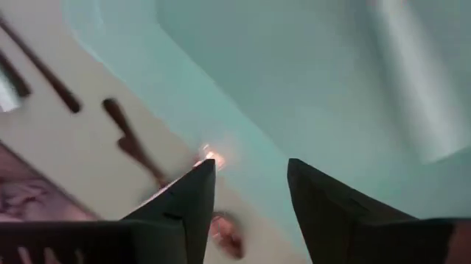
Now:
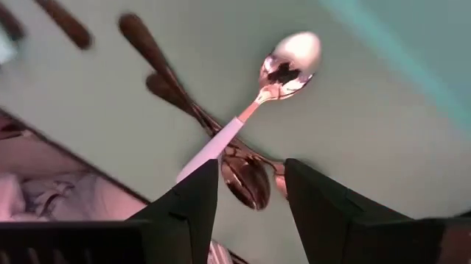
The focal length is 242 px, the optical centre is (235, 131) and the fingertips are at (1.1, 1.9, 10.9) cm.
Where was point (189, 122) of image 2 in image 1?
[144, 173]
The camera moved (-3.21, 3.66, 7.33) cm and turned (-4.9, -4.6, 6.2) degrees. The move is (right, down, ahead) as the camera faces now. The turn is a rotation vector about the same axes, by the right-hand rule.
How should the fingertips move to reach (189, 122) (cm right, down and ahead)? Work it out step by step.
Same point in image 1: (144, 173)
Lens distortion: small
With the camera's turn undone = (144, 173) rotated by (4.9, 4.6, -6.2) degrees = (170, 159)
Disparity in y = 159 - 122 = 37 px
Pixels from centre = 159 - 131 = 28 px
Depth = (focal length × move down - pixels from centre × move ahead) / disparity = (242 × 3.66 - 28 × 7.33) / 37 = (885.72 - 205.24) / 37 = 680.48 / 37 = 18.4 cm
Right of the camera = (x - centre x) × depth / focal length = (189 - 235) × 18.4 / 242 = -3.5 cm
Down from the camera = (y - centre y) × depth / focal length = (122 - 131) × 18.4 / 242 = -0.7 cm
From the fingertips = (right, down, depth) - fingertips = (-3.5, -0.7, 18.4) - (1.1, 1.9, 10.9) = (-4.6, -2.6, 7.5) cm
Between the fingers? no
